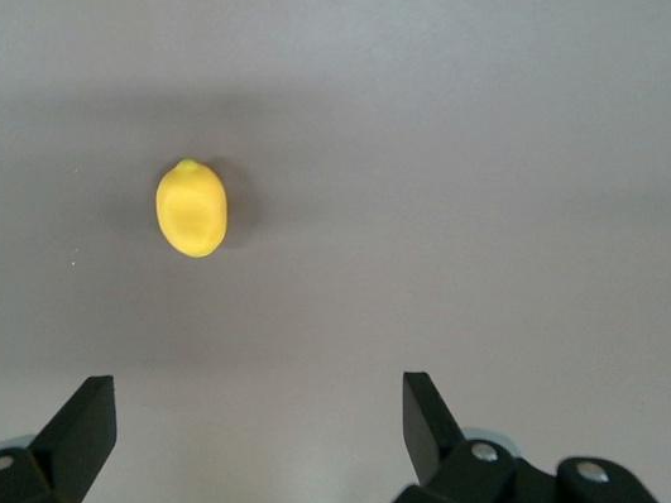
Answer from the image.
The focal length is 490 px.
distance, fingertips to the lemon @ (191, 196): 281 millimetres
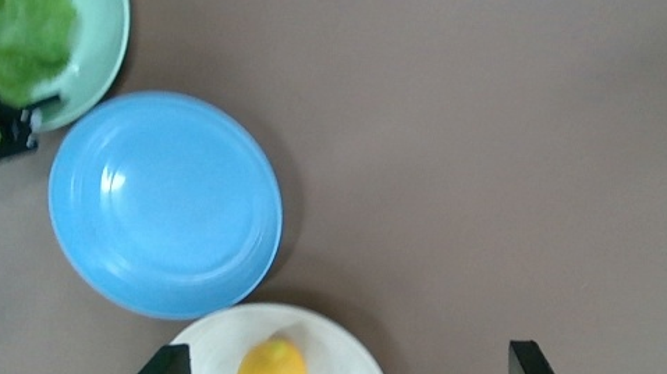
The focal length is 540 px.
distance, fingertips to the lettuce @ (10, 29): 406 millimetres
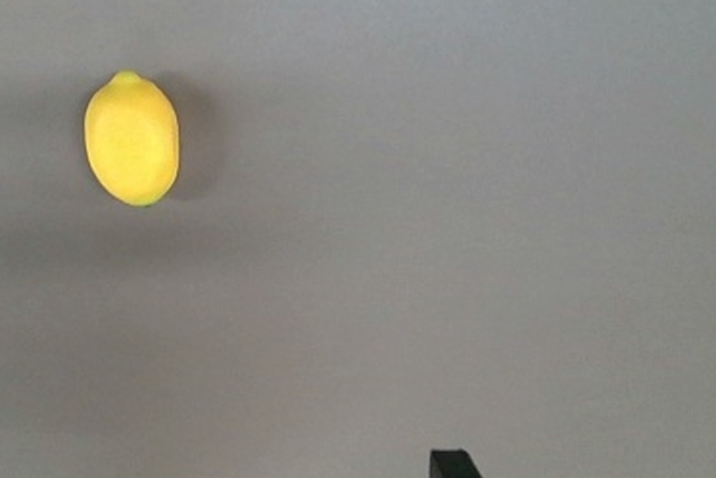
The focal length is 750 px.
distance, fingertips to the lemon @ (129, 116): 343 millimetres
